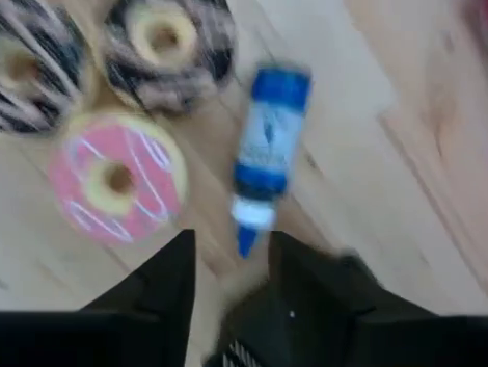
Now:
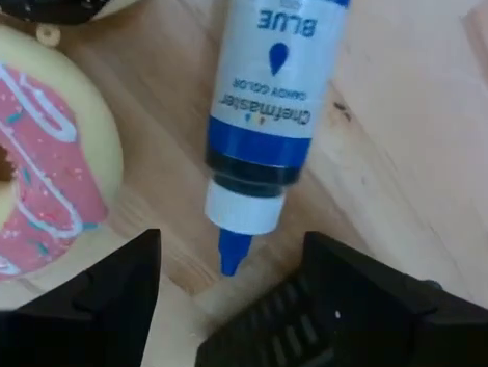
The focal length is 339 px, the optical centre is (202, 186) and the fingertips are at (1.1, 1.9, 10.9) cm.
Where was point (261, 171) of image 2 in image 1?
[260, 189]
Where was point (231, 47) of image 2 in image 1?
[246, 125]
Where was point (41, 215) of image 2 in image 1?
[147, 207]
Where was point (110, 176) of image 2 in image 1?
[183, 188]
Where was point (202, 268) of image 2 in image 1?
[226, 258]
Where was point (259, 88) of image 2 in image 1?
[259, 146]
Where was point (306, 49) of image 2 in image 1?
[281, 127]
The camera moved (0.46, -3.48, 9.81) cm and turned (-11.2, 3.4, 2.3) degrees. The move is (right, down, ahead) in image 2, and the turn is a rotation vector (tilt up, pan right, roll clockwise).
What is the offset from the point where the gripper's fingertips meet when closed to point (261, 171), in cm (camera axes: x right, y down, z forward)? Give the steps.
Match in image 1: (260, 189)
Lens distortion: small
With the camera's turn undone = (260, 189) rotated by (11.2, -3.4, -2.3) degrees = (239, 120)
Parallax in y = 120 - 171 = -51 px
Pixels from centre = 120 - 186 = -66 px
Depth = (focal length * move down - pixels from centre * move ahead) / parallax = (339 * (-3.48) - (-66) * 9.81) / (-51) = (-1179.72 - (-647.46)) / (-51) = -532.26 / (-51) = 10.4 cm
Right of the camera = (x - centre x) * depth / focal length = (261 - 202) * 10.4 / 339 = 1.8 cm
Down from the camera = (y - centre y) * depth / focal length = (171 - 186) * 10.4 / 339 = -0.5 cm
Offset = (right, down, depth) - fingertips = (1.8, -0.5, 10.4) - (1.1, 1.9, 10.9) = (0.7, -2.4, -0.5) cm
Would the fingertips close on that exact spot? no
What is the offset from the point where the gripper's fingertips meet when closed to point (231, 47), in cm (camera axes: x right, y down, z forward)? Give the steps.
Match in image 1: (246, 125)
Lens distortion: small
With the camera's turn undone = (246, 125) rotated by (11.2, -3.4, -2.3) degrees = (224, 52)
Parallax in x = 224 - 231 = -7 px, too small to triangulate
Estimated depth ~ 9.8 cm
Right of the camera = (x - centre x) * depth / focal length = (231 - 202) * 9.8 / 339 = 0.8 cm
Down from the camera = (y - centre y) * depth / focal length = (47 - 186) * 9.8 / 339 = -4.0 cm
Offset = (right, down, depth) - fingertips = (0.8, -4.0, 9.8) - (1.1, 1.9, 10.9) = (-0.3, -5.9, -1.1) cm
Would the fingertips close on that exact spot? no
